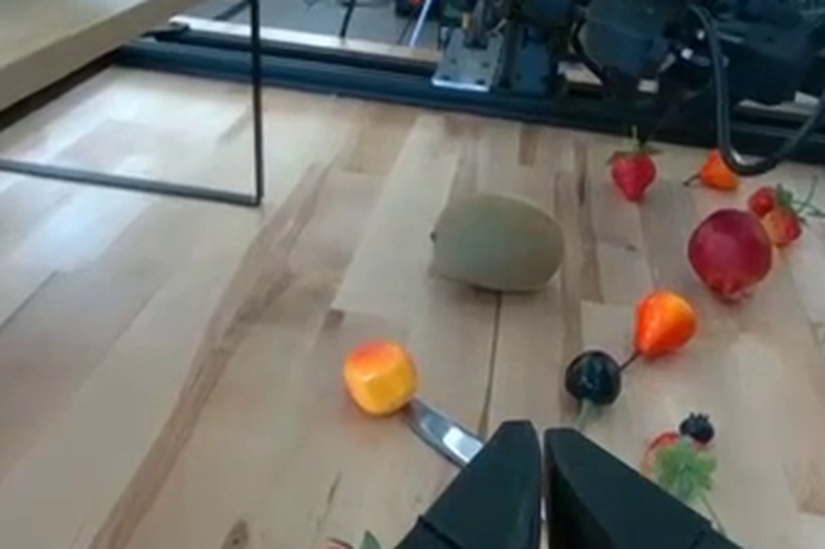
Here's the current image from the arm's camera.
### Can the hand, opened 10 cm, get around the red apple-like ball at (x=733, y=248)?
Yes

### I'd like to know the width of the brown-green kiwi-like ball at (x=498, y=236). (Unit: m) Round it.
Something like 0.07 m.

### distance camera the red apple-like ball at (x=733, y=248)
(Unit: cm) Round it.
It's roughly 45 cm from the lens.

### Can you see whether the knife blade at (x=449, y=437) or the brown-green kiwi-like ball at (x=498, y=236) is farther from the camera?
The brown-green kiwi-like ball.

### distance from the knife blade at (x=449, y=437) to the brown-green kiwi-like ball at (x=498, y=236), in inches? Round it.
It's about 5 in.

